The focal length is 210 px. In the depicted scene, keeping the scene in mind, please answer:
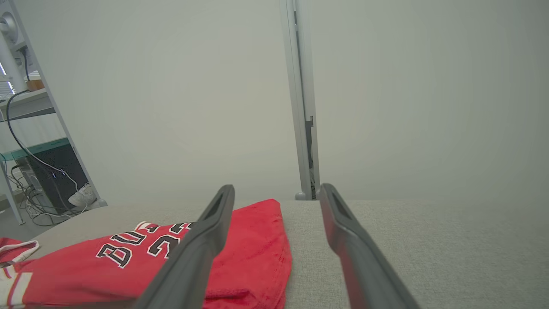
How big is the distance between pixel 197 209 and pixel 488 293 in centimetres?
50.7

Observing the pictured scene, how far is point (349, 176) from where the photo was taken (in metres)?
0.71

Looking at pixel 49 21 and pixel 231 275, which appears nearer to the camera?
pixel 231 275

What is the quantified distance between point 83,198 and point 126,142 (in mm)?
776

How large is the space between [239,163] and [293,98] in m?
0.29

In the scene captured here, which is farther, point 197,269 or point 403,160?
point 403,160

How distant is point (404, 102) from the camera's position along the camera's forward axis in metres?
0.61

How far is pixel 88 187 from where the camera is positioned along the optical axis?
51.33 inches

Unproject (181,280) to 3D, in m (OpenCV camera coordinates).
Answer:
(-0.029, 0.034, 0.064)

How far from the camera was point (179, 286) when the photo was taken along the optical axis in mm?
63

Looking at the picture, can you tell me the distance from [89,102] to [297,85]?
31.68 inches

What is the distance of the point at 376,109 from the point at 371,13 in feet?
0.84

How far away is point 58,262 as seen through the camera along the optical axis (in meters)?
0.28

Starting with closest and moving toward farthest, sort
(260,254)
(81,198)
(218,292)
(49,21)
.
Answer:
(218,292), (260,254), (49,21), (81,198)

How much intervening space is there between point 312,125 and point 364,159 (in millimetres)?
201

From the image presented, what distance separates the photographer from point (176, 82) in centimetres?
71.0

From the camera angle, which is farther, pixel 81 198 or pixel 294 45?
pixel 81 198

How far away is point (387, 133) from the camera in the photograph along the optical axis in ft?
2.11

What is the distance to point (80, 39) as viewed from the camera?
2.345 feet

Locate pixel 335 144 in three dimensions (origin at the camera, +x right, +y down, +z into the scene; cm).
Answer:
(19.6, -8.5, 68.4)

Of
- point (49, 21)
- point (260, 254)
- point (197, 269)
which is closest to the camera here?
point (197, 269)

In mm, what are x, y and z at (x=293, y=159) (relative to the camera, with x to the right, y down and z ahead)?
(62, -39, 721)

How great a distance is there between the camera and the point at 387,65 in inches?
23.08
